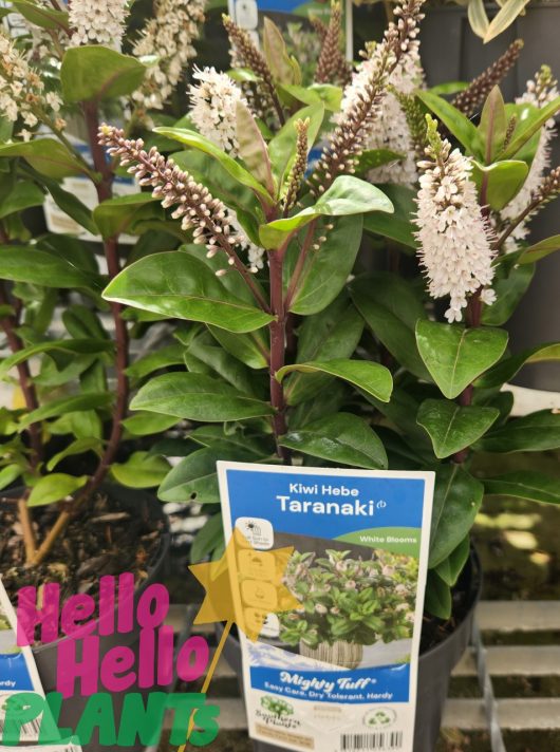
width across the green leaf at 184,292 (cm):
2.6
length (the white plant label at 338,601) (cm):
12.8
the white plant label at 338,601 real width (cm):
8.1
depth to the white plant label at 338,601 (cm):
46.3
